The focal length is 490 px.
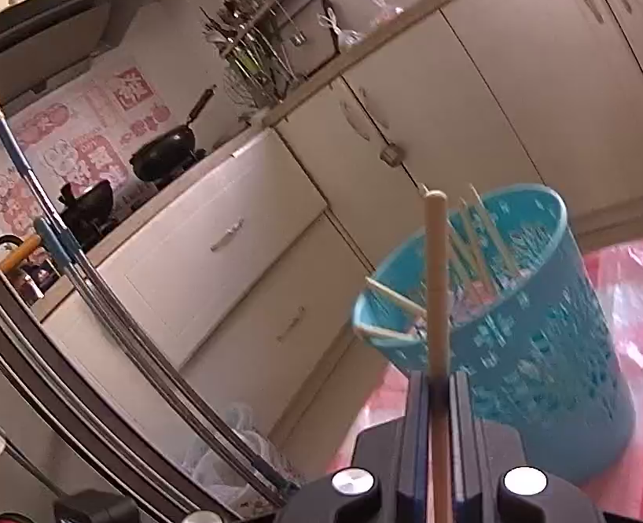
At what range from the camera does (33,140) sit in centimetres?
158.7

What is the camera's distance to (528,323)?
19.7cm

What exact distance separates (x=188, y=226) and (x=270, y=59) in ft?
3.176

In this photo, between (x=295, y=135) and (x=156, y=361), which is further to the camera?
(x=295, y=135)

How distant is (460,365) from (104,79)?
6.809 ft

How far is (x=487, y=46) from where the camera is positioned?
1.041 m

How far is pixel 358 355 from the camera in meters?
1.551

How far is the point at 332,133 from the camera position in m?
1.470

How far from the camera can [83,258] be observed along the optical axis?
2.172 feet

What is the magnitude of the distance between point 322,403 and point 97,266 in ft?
2.569

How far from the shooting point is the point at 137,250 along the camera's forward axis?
1.215 metres

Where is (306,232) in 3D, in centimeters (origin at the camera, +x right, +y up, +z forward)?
(-4.9, 9.6, 160.8)

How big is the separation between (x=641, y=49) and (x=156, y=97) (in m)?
1.855

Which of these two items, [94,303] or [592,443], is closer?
[592,443]

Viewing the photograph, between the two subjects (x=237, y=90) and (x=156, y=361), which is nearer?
(x=156, y=361)

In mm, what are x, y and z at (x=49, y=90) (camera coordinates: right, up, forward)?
(-1142, 666, 1646)

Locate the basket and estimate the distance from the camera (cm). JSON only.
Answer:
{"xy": [519, 339], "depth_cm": 19.9}

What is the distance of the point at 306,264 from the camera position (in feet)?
5.201
